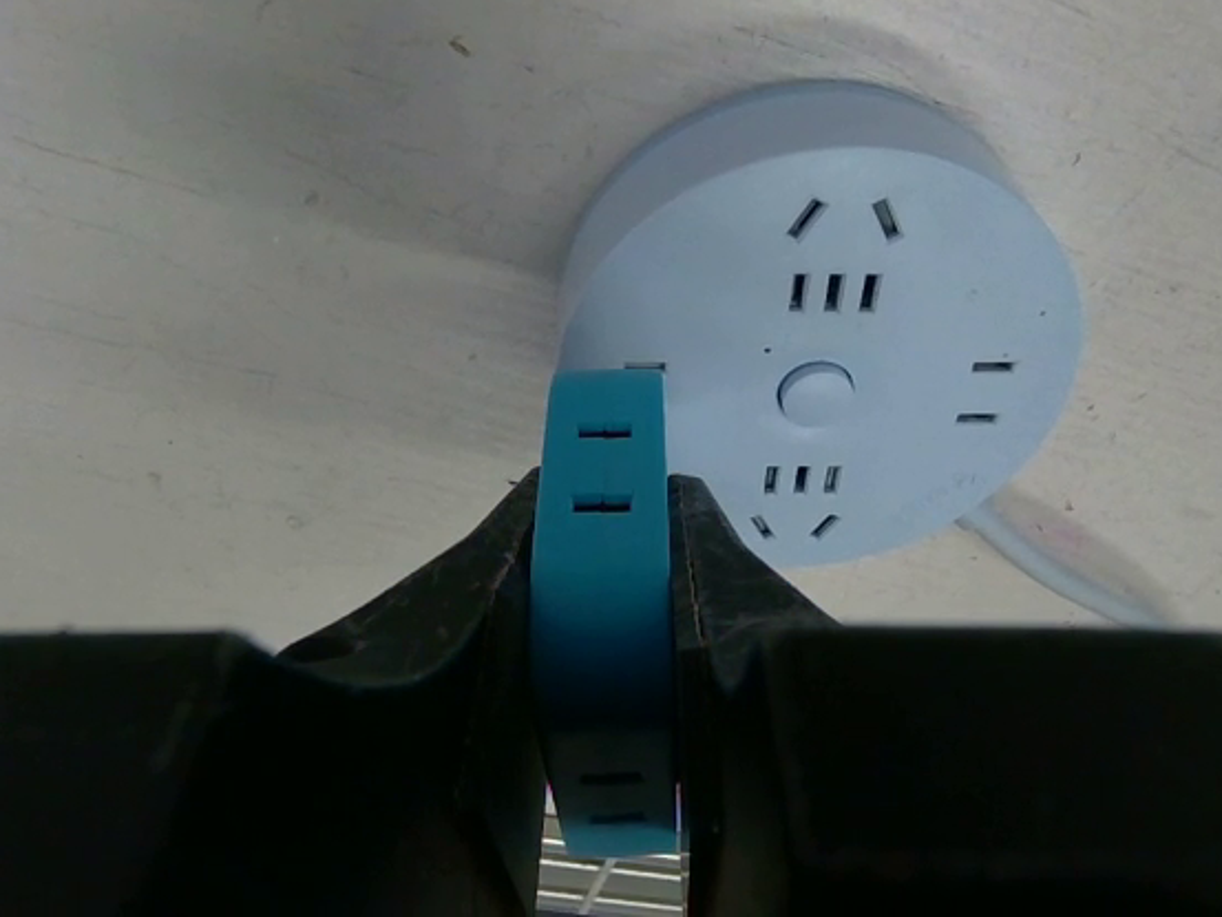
From the image, the width of the teal slotted strip at column 604, row 454 is estimated at 1.4 cm.
Measured along its longest side, the teal slotted strip at column 604, row 454 is about 6.6 cm.
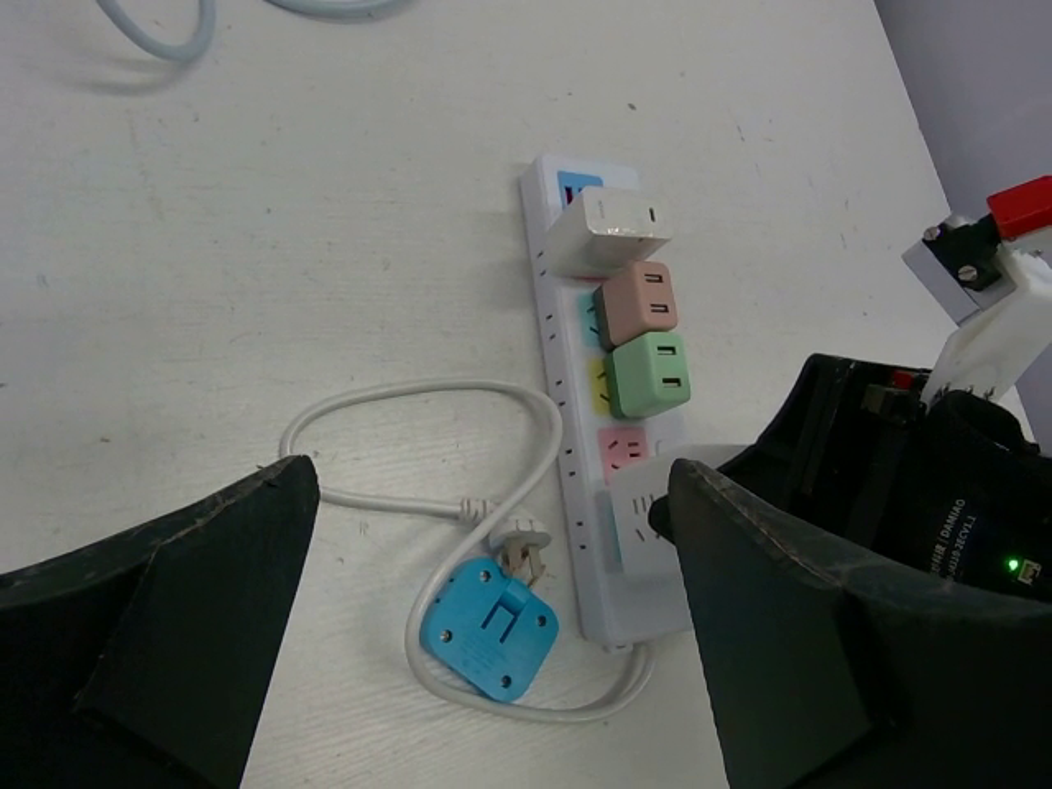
From the image, the width of the loose blue plug at column 489, row 628 is estimated at 6.7 cm.
